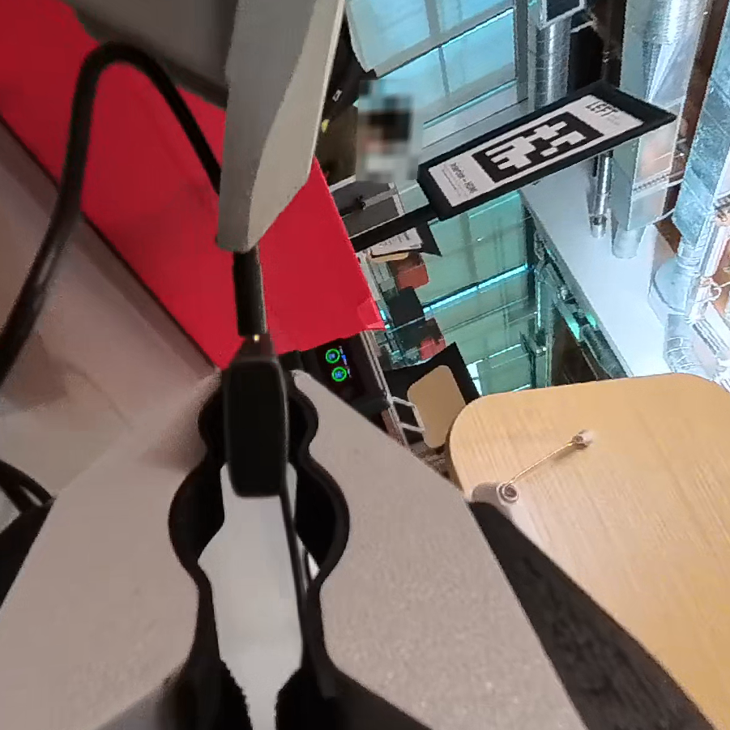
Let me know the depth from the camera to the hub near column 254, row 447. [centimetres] Depth: 9.9 centimetres.
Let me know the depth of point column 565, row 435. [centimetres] Depth: 44.3 centimetres.
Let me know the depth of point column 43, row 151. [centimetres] Depth: 25.7 centimetres.
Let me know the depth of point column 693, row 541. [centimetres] Depth: 42.1 centimetres.
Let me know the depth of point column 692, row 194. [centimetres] Depth: 466.7 centimetres.
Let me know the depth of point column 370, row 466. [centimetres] Depth: 10.3 centimetres.
